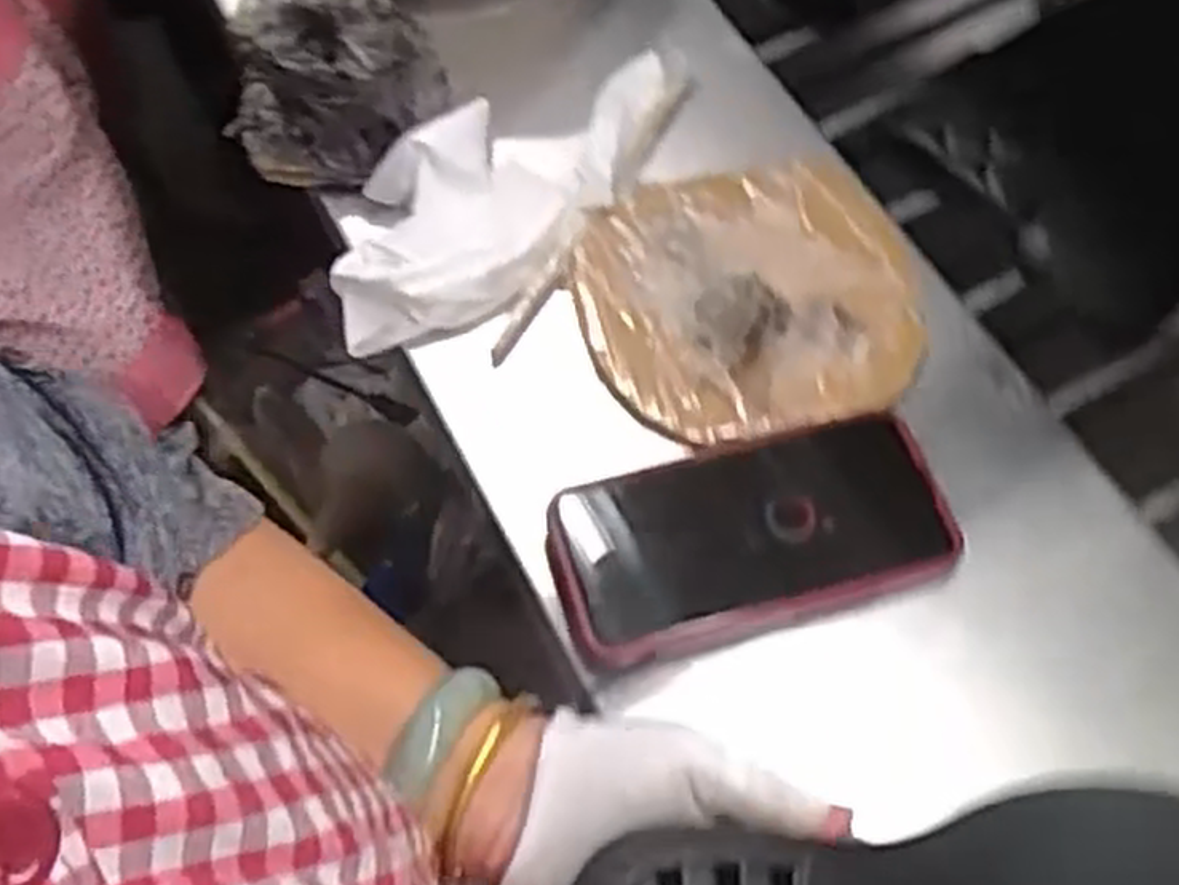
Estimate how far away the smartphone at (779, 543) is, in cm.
51.0
